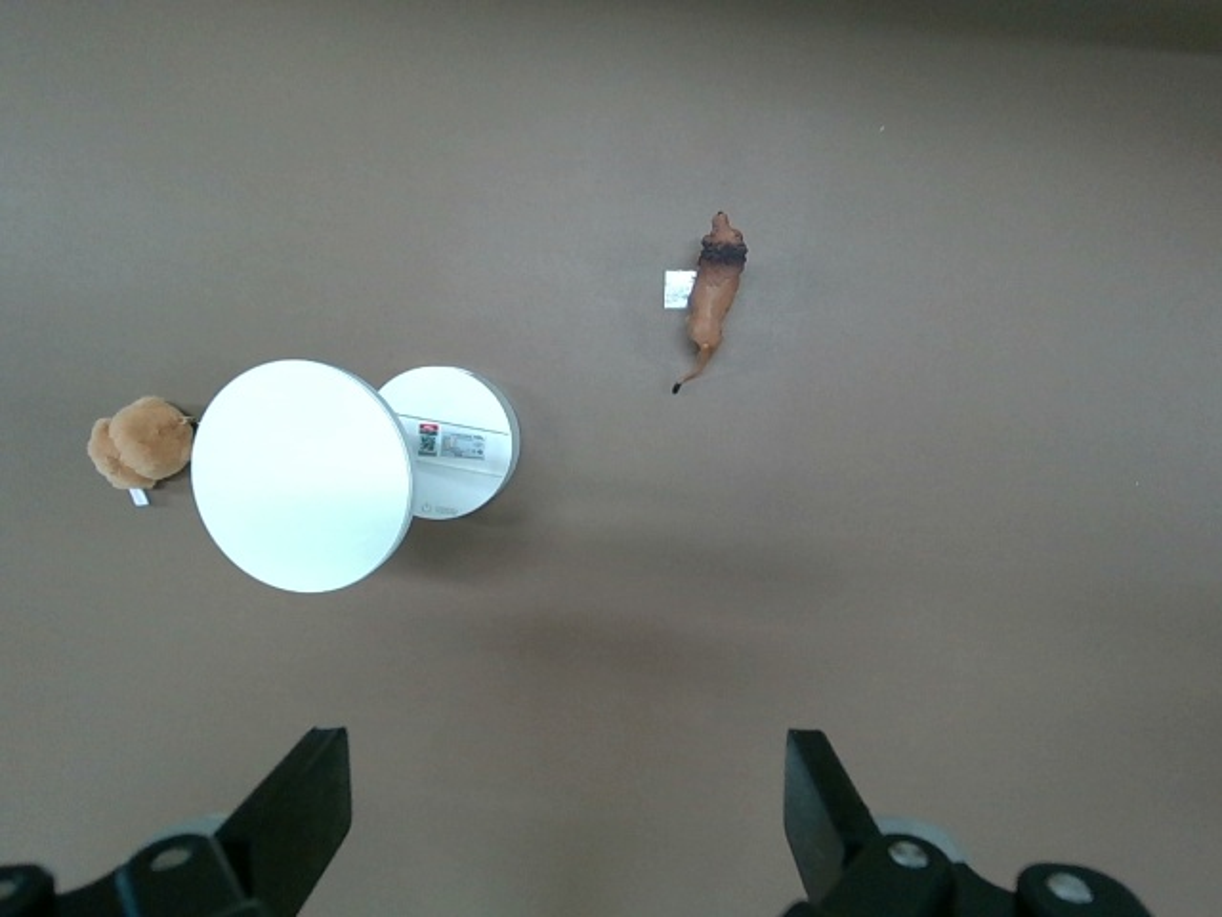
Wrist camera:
Does dragging the tan plush toy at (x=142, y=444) rightward take it away from the middle of the image?
=> no
Say someone nudges the tan plush toy straight away from the middle of the picture. Would it slide left or right?
=> left
